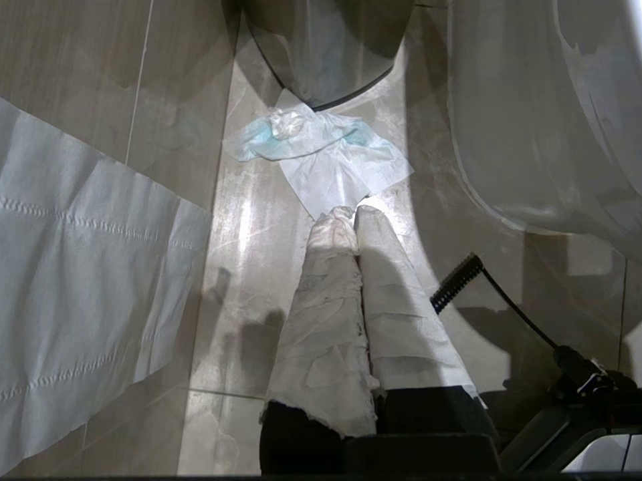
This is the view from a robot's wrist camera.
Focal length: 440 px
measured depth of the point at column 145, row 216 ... 21.3 cm
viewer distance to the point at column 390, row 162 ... 66.1 cm
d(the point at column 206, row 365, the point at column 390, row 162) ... 41.0 cm
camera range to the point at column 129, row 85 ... 37.0 cm
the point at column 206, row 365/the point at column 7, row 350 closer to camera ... the point at column 7, row 350
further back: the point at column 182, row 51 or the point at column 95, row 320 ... the point at column 182, row 51
